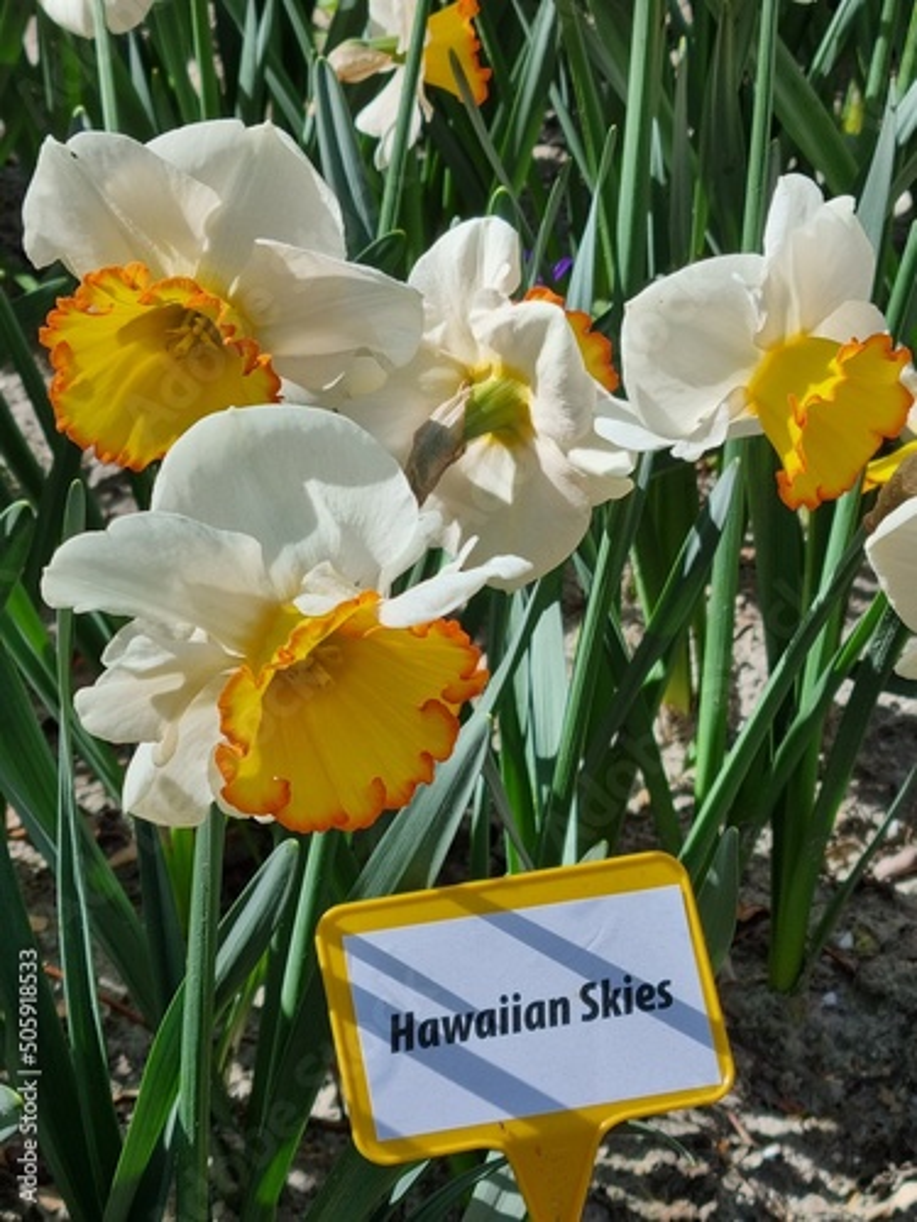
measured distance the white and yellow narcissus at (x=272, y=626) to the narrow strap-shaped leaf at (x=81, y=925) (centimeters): 14.3
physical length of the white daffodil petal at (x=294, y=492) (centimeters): 5.1
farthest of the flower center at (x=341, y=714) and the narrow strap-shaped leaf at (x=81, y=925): narrow strap-shaped leaf
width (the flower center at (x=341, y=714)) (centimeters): 5.8
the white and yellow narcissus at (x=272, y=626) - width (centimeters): 9.2
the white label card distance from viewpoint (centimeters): 55.4
